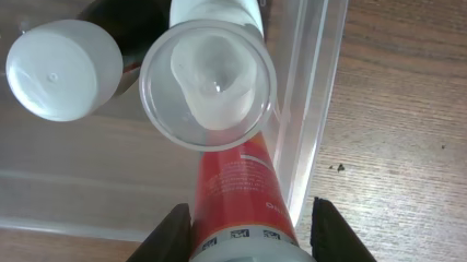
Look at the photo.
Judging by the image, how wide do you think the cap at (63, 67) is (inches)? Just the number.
1.3
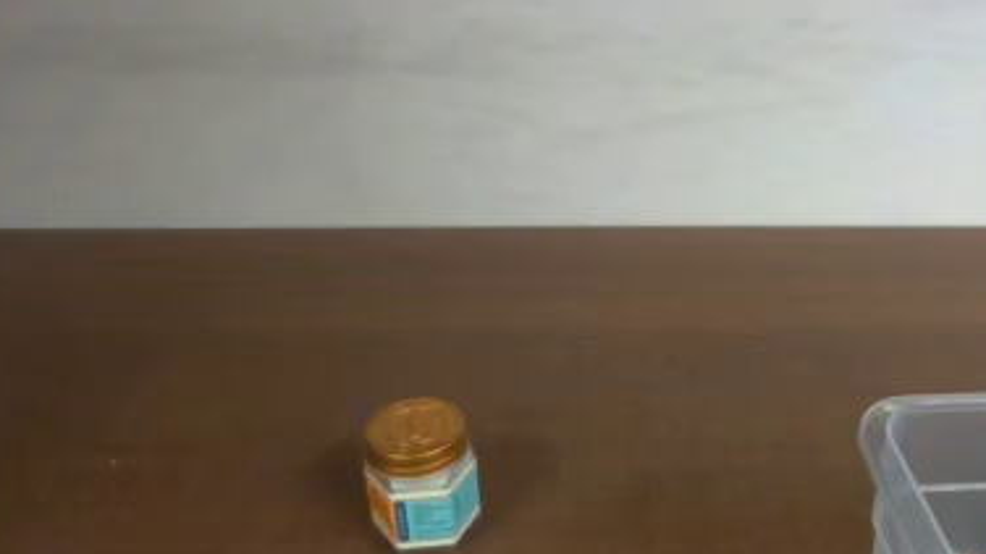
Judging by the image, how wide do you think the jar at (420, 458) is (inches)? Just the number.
1.7
